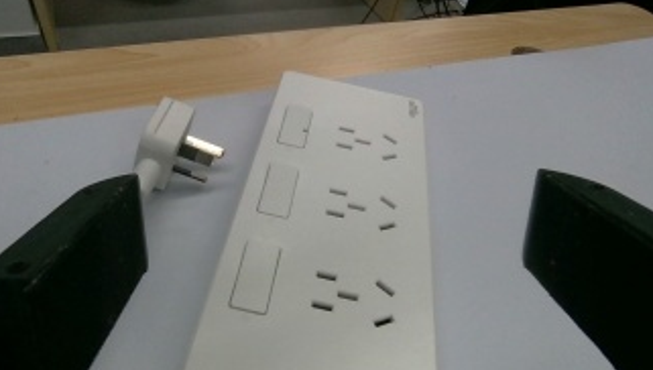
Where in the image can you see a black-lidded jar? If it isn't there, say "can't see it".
can't see it
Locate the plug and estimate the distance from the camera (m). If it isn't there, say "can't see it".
(173, 139), 0.195 metres
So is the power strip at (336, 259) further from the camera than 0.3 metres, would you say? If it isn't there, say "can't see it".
nope
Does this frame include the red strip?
nope
